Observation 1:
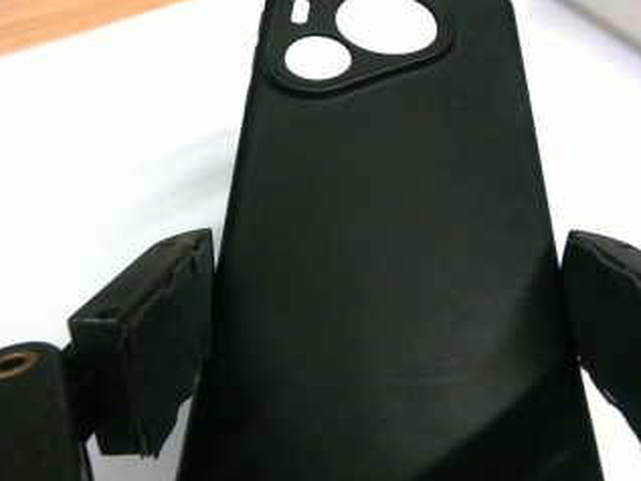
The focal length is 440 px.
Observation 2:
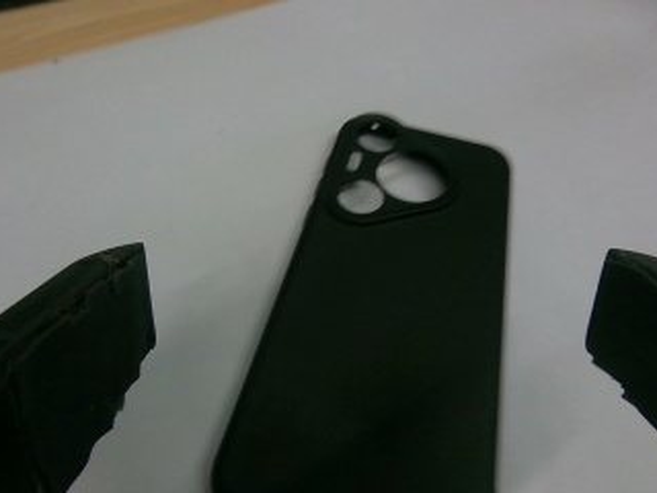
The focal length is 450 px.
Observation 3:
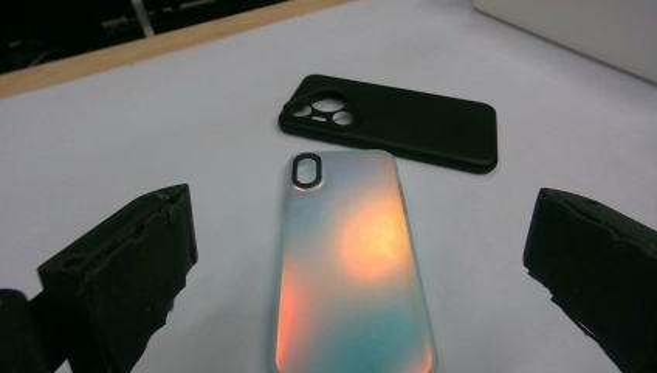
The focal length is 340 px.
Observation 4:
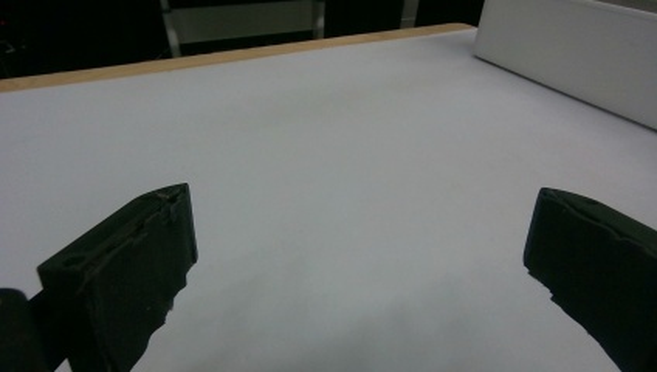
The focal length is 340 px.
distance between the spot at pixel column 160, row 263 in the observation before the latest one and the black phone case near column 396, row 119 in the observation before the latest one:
21.8cm.
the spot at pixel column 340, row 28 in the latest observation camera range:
241.3cm.
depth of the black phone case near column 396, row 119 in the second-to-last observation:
26.1cm.
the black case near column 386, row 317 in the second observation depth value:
14.8cm.
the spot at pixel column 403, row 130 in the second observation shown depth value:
19.8cm.
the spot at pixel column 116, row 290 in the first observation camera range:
7.2cm.
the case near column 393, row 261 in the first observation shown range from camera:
9.5cm.
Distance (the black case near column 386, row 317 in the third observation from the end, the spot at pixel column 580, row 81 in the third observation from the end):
19.4cm.
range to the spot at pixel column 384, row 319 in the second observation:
14.7cm.
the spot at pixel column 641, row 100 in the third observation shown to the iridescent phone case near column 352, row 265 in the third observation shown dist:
31.1cm.
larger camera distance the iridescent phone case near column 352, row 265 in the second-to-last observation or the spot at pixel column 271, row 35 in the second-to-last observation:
The spot at pixel column 271, row 35 in the second-to-last observation.
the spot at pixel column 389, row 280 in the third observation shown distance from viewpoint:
17.4cm.
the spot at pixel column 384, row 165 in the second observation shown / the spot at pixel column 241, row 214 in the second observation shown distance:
6.6cm.
